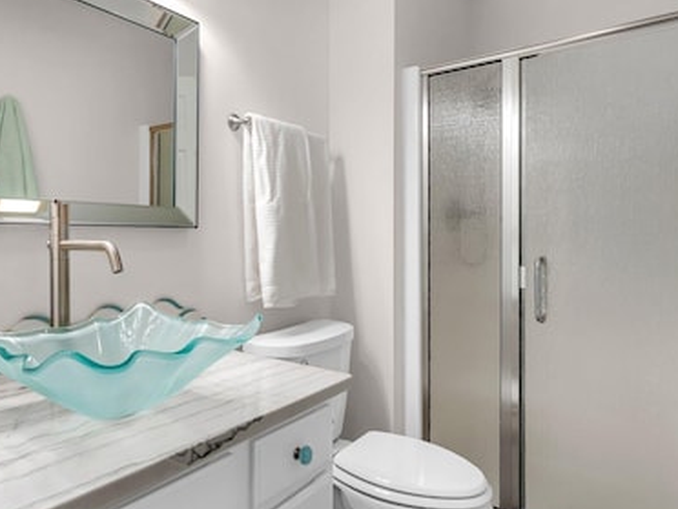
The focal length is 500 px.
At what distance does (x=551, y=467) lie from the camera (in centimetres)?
183

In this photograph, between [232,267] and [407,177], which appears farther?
[407,177]

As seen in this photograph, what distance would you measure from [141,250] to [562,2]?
224cm

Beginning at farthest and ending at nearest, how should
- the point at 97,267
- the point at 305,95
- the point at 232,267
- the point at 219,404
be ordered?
the point at 305,95 → the point at 232,267 → the point at 97,267 → the point at 219,404

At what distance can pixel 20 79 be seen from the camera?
3.29 feet

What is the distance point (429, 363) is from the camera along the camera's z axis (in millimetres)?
2017

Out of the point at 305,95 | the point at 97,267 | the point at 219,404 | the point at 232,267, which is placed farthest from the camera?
the point at 305,95

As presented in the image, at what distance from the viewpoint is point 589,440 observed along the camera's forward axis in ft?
5.82

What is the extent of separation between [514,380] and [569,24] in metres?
1.66

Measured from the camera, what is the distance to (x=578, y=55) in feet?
5.68

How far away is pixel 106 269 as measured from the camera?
3.86ft

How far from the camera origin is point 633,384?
171 cm

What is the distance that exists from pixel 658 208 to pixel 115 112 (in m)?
1.60

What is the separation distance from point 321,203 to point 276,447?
109 centimetres

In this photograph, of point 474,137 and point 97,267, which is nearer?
point 97,267

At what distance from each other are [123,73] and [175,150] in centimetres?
23

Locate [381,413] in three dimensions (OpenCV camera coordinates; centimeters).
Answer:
(16, 62, 200)

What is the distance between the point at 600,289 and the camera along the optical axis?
5.69ft

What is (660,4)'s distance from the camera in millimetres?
2229

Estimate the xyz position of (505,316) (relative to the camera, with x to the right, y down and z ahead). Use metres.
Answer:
(0.59, 0.22, 1.87)

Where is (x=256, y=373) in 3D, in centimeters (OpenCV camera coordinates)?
(-18, 26, 108)

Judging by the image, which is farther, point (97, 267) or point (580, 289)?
point (580, 289)

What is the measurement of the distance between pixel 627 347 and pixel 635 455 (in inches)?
13.6
